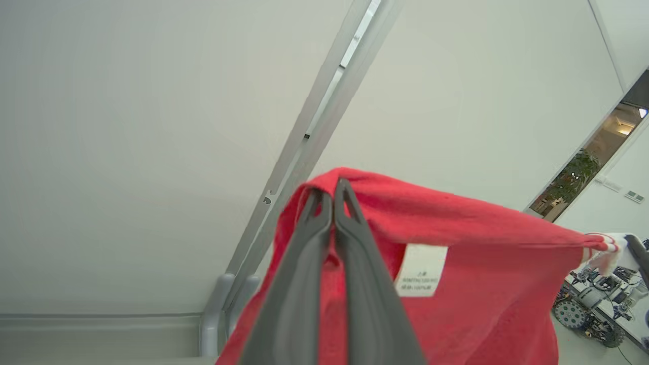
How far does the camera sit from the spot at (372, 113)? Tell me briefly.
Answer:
The camera is 53 cm from the spot at (372, 113).
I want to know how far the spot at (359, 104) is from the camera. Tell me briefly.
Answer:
I'd estimate 51 cm.
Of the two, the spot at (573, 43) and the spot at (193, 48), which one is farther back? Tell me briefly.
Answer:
I think the spot at (573, 43).
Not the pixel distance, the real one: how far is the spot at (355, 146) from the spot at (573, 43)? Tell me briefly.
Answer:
Close to 66 cm.
